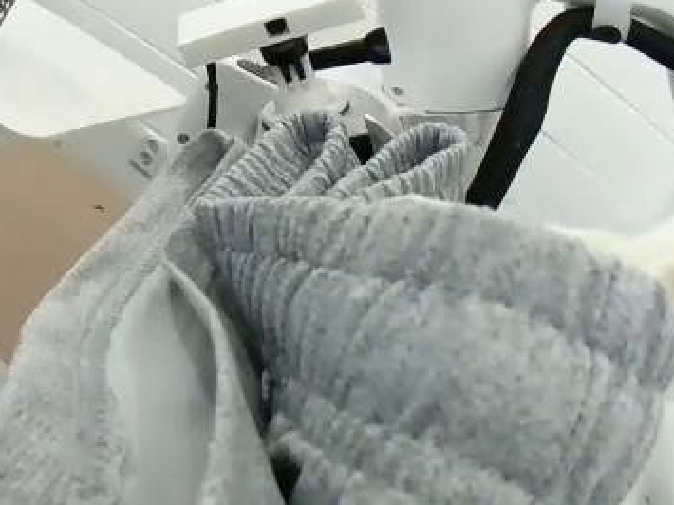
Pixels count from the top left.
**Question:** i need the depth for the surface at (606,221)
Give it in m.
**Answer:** 1.652 m

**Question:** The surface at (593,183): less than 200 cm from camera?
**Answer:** yes

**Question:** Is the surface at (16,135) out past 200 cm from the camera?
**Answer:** no

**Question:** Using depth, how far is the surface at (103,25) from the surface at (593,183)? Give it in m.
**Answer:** 1.317 m

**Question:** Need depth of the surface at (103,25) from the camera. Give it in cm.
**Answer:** 168.7 cm

